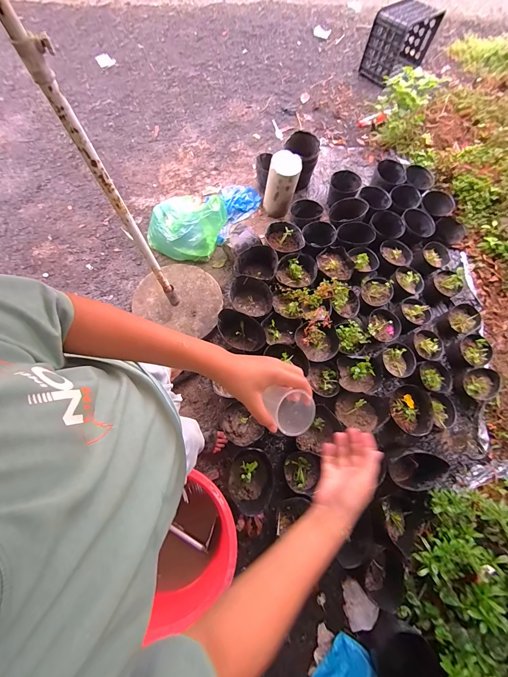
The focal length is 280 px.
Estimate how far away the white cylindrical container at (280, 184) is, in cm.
146.8
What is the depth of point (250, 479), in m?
1.04
